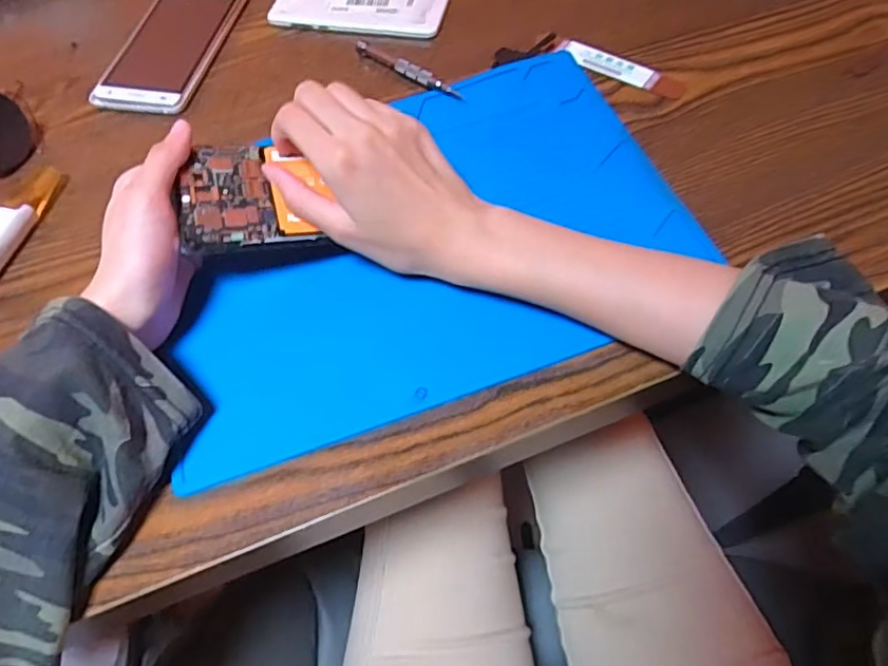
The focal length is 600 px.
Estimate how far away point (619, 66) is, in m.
0.434
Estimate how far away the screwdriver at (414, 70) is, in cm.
44.2
